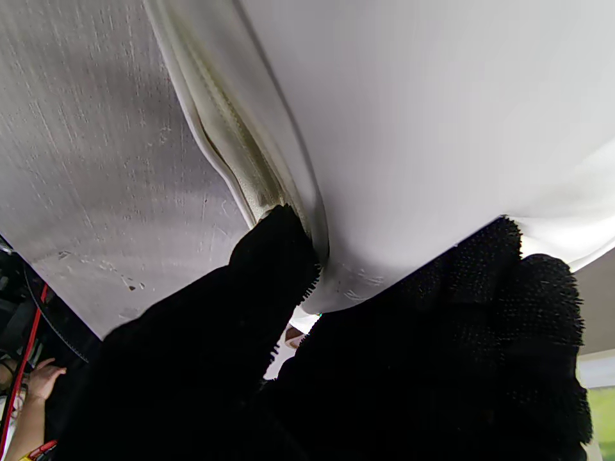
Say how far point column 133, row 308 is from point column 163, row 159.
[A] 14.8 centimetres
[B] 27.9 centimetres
B
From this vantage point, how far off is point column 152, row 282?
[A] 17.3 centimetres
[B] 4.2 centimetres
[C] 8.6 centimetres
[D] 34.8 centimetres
D
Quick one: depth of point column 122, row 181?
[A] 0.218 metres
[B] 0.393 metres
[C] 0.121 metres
A
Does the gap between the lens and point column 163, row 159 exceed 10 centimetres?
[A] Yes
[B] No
A
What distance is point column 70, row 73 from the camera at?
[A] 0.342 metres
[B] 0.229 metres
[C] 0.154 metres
C
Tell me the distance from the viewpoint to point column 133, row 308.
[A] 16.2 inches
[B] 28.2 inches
A
